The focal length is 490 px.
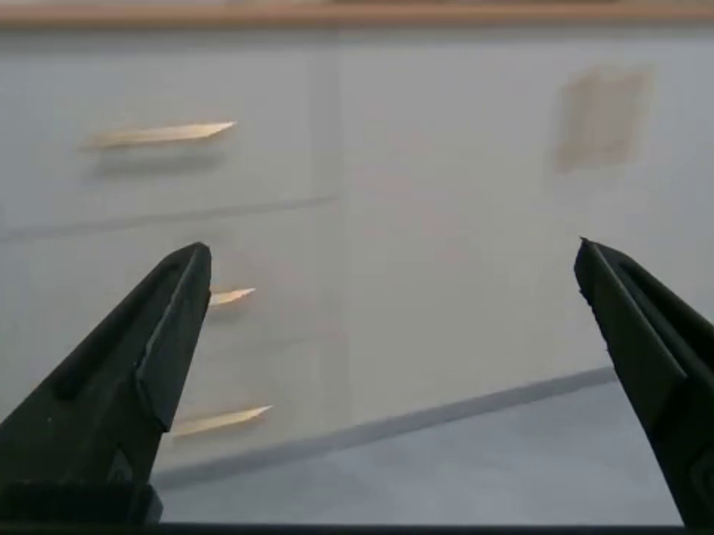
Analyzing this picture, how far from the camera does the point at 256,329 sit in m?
0.71

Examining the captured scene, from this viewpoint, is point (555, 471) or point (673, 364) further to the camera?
point (555, 471)

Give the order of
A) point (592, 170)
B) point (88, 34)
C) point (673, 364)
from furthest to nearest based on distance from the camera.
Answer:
1. point (592, 170)
2. point (88, 34)
3. point (673, 364)

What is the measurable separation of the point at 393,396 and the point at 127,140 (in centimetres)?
58.1

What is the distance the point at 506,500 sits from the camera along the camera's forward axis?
84.0 centimetres

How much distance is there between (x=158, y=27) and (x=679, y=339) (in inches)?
21.71

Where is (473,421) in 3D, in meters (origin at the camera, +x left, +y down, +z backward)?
(-0.236, 0.311, -0.978)

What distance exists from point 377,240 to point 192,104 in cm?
30.0

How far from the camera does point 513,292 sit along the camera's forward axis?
0.83 metres

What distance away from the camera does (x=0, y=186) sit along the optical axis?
1.738 feet

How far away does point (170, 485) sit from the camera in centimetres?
83.4

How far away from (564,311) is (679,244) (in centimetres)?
25.4

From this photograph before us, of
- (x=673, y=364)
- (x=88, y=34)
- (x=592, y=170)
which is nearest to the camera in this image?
(x=673, y=364)

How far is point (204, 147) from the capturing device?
0.57 m

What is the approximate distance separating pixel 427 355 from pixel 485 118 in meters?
0.40

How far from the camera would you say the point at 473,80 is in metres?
0.63

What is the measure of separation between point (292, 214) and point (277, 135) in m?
0.10

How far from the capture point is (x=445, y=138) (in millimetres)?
658

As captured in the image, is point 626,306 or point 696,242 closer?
point 626,306

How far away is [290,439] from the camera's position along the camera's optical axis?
828mm

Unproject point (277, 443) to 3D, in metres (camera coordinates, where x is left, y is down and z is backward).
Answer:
(0.135, 0.299, -0.823)

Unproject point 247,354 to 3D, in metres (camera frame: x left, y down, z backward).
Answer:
(0.162, 0.129, -0.723)

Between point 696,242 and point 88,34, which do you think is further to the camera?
point 696,242
